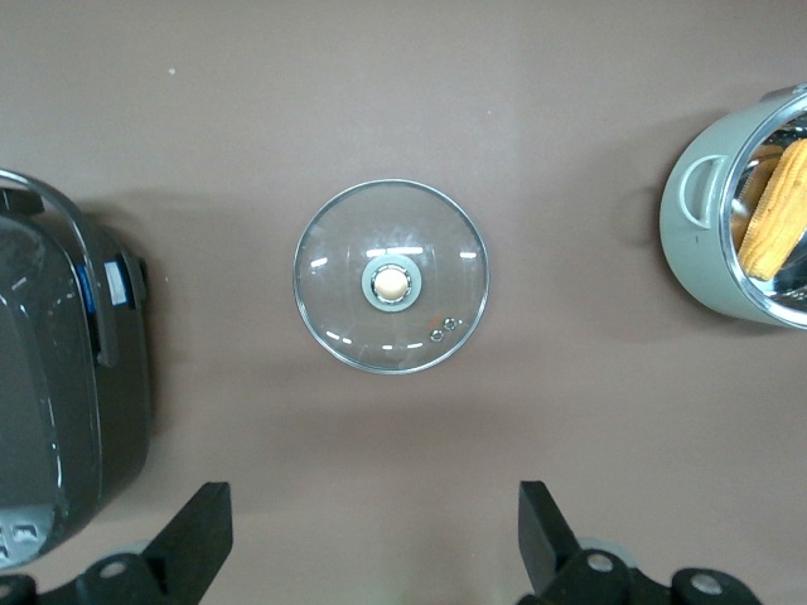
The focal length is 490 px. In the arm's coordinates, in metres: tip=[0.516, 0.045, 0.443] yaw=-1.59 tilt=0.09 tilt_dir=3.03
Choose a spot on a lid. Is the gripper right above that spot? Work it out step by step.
Lid: at (391, 261)
Going straight down, the gripper lands at: (401, 300)
Gap right in the image ≈ -0.011 m
Gap up in the image ≈ 0.044 m
Image right, in the arm's axes = (cos(yaw), sin(yaw)) = (cos(-1.59), sin(-1.59)) = (-0.019, -1.000)
Image up, in the arm's axes = (-sin(yaw), cos(yaw)) = (1.000, -0.019)
Move = gap right × image right + gap up × image up = -0.011 × (-0.019, -1.000) + 0.044 × (1.000, -0.019) = (0.044, 0.010) m
Target = tip + move = (0.516, 0.045) + (0.044, 0.010) = (0.560, 0.055) m
Length of the move = √(0.044² + 0.010²) = 0.045 m
Lined up (within 0.02 m)? 0.045 ≥ 0.02, so no
